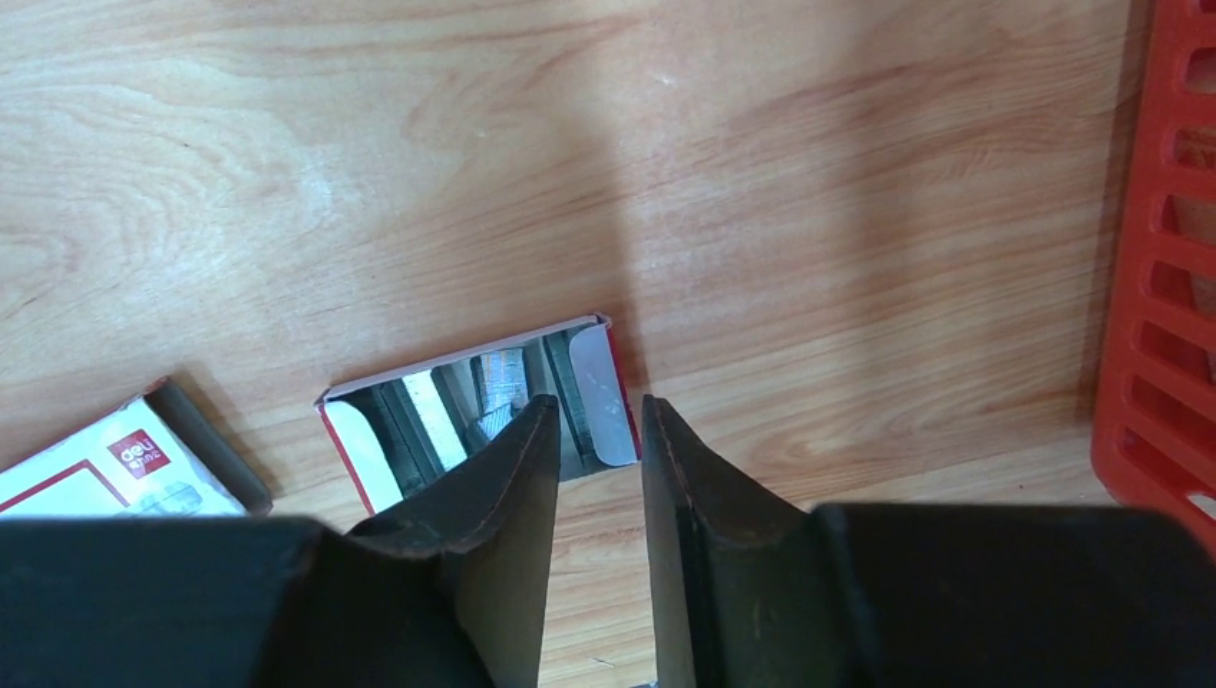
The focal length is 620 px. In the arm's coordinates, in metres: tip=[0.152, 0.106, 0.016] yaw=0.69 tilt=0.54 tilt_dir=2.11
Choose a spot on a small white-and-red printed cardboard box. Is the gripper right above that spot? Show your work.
Small white-and-red printed cardboard box: at (416, 416)
Spot straight below the gripper: (576, 409)
Error right in the image ≈ -0.039 m
Error up in the image ≈ 0.000 m
Image right, in the arm's axes = (cos(yaw), sin(yaw)) = (cos(0.69), sin(0.69)) = (0.771, 0.637)
Image up, in the arm's axes = (-sin(yaw), cos(yaw)) = (-0.637, 0.771)
Move = error right · image right + error up · image up = -0.039 · (0.771, 0.637) + 0.000 · (-0.637, 0.771) = (-0.030, -0.025) m
Goal = tip + move = (0.152, 0.106) + (-0.030, -0.025) = (0.122, 0.081) m
Distance to move = √((-0.030)² + (-0.025)²) = 0.039 m
Lined up (within 0.02 m)? 0.039 ≥ 0.02, so no
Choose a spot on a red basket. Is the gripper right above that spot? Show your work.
Red basket: at (1155, 422)
Spot straight below the gripper: (576, 409)
Error right in the image ≈ 0.133 m
Error up in the image ≈ 0.001 m
Image right, in the arm's axes = (cos(yaw), sin(yaw)) = (cos(0.69), sin(0.69)) = (0.771, 0.637)
Image up, in the arm's axes = (-sin(yaw), cos(yaw)) = (-0.637, 0.771)
Move = error right · image right + error up · image up = 0.133 · (0.771, 0.637) + 0.001 · (-0.637, 0.771) = (0.102, 0.085) m
Goal = tip + move = (0.152, 0.106) + (0.102, 0.085) = (0.254, 0.191) m
Distance to move = √(0.102² + 0.085²) = 0.133 m
Lined up (within 0.02 m)? 0.133 ≥ 0.02, so no
